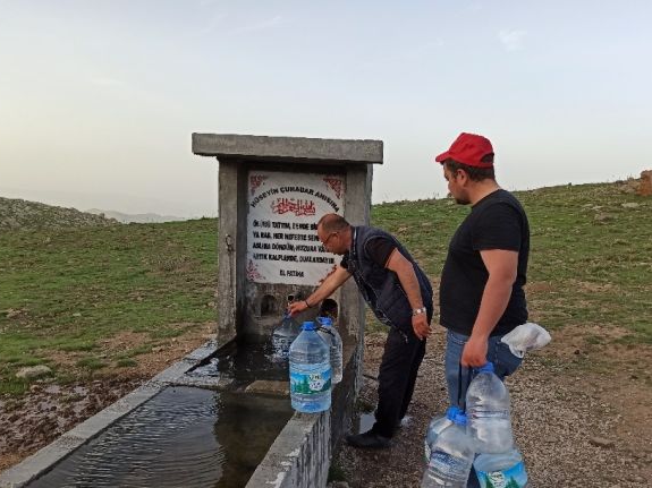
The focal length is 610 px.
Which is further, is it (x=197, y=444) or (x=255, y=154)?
(x=255, y=154)

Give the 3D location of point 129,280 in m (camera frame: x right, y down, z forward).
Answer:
(-4.34, 0.80, 13.61)

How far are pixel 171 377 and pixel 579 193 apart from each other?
20.4 metres

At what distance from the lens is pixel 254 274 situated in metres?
6.65

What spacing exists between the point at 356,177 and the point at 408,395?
7.03 feet

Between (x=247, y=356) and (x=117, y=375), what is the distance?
219 cm

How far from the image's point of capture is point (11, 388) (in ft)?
22.2

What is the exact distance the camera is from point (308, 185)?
6.41 meters

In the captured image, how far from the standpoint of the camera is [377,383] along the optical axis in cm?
692

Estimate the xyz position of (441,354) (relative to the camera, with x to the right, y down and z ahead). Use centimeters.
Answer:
(155, 149, 822)

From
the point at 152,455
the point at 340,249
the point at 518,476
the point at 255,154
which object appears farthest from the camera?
the point at 255,154

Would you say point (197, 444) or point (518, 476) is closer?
point (518, 476)

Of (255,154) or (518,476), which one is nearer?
(518,476)

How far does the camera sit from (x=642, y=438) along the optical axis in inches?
219

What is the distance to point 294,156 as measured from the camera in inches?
225

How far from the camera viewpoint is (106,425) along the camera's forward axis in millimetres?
4210

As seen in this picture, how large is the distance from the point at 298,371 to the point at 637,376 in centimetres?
492

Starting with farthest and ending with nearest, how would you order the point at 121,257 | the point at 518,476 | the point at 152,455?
the point at 121,257 > the point at 152,455 > the point at 518,476

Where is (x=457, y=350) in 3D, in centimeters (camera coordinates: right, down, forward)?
(77, 62, 359)

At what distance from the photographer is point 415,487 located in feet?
15.3

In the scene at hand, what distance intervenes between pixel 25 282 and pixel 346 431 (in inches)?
410

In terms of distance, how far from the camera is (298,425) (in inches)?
157

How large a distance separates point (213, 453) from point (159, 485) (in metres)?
0.47
